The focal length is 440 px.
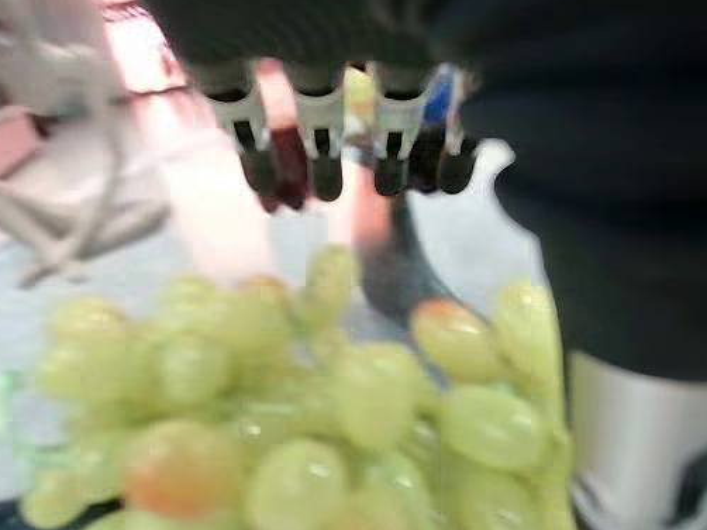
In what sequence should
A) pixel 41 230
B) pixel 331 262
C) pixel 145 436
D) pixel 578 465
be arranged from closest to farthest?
pixel 578 465 → pixel 145 436 → pixel 331 262 → pixel 41 230

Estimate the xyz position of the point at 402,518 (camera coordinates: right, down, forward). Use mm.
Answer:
(12, 62, 102)

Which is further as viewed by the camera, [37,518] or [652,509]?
[37,518]

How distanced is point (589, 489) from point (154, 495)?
82mm

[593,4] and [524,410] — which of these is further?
[524,410]

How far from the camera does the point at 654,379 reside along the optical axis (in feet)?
0.168

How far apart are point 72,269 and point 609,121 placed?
1.142ft

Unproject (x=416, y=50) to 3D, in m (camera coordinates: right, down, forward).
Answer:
(0.012, -0.041, 0.086)

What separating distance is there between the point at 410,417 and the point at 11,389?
0.209 m

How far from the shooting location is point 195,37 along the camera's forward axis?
0.277 ft

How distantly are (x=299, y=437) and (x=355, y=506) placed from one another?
24mm

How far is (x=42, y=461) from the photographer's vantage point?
0.433ft

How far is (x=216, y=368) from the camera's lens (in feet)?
0.412

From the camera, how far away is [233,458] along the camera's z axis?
10.4 cm

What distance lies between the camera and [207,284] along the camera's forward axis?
0.146 meters

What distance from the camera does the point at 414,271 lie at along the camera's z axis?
25.0cm

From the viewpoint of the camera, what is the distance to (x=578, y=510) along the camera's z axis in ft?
0.234

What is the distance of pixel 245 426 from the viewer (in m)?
0.117

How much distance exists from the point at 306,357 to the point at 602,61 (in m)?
0.117

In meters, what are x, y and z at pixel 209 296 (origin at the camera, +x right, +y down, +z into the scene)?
(-0.047, 0.011, 0.141)

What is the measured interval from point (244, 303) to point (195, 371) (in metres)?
0.026

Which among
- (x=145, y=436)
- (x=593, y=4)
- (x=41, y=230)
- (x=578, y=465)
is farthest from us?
(x=41, y=230)
